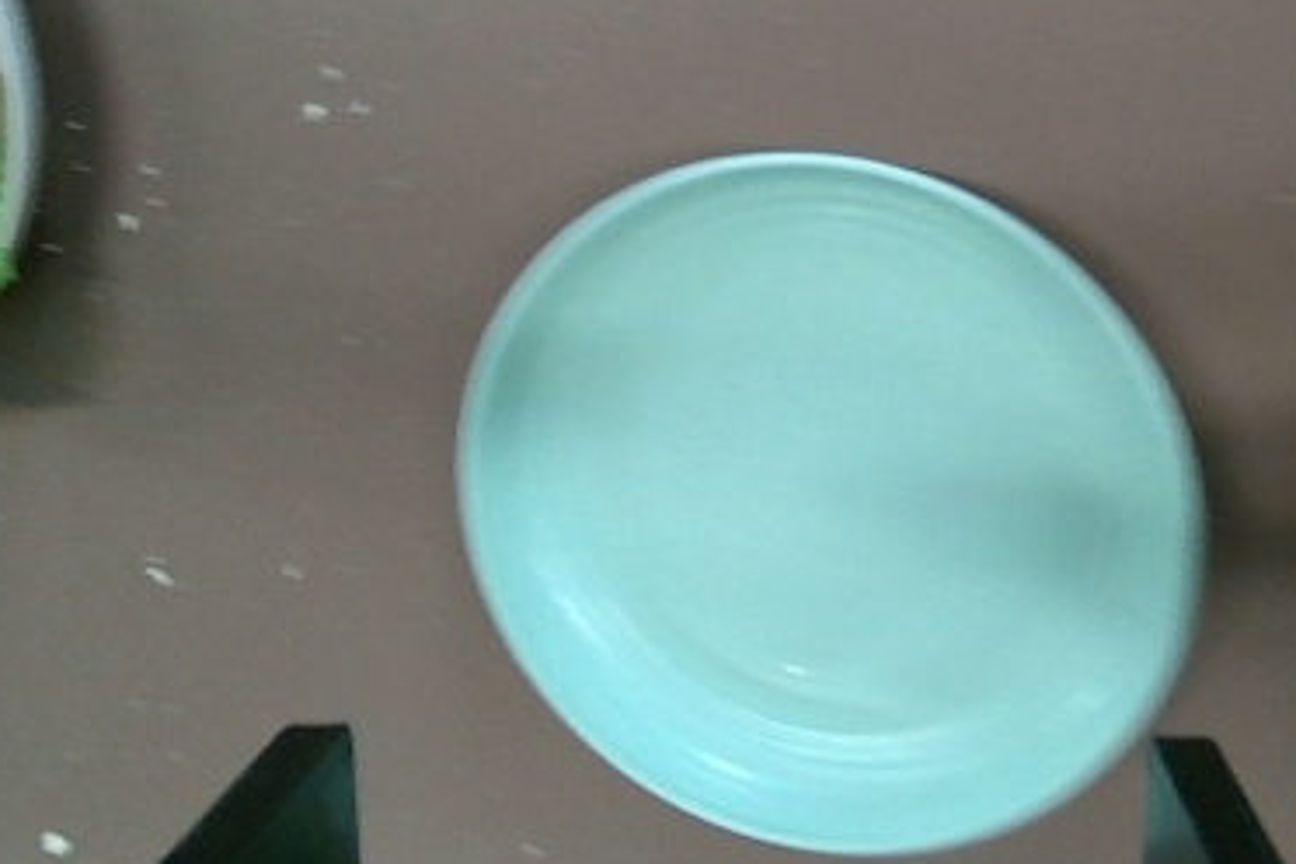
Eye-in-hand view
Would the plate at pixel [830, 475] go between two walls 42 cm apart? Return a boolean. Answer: true
